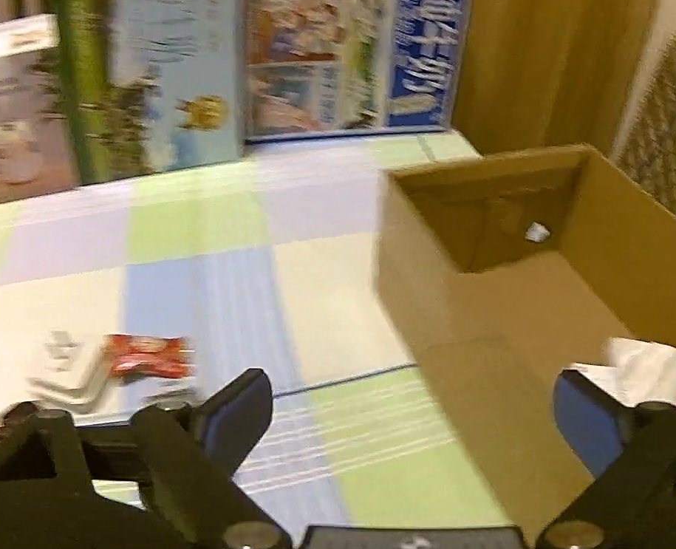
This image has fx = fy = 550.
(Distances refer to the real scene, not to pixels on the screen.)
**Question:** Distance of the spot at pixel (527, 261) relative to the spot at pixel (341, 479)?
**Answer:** 30.2 centimetres

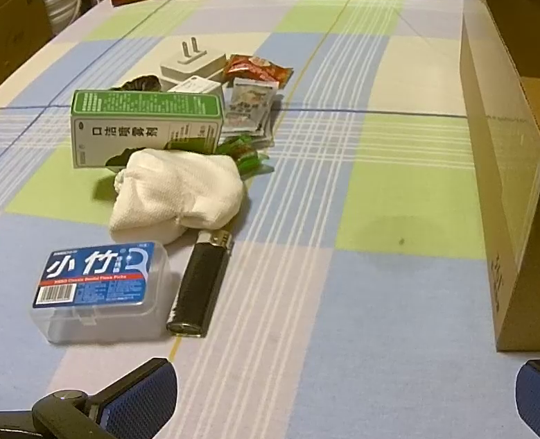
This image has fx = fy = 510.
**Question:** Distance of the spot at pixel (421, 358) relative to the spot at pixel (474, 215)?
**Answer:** 12.6 centimetres

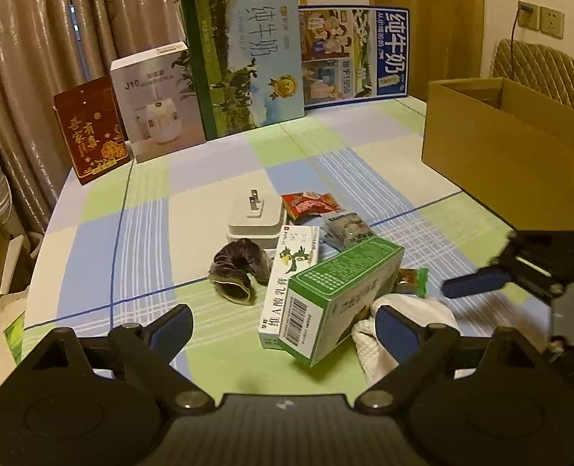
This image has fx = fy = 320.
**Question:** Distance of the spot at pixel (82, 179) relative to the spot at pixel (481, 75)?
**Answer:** 121.3 centimetres

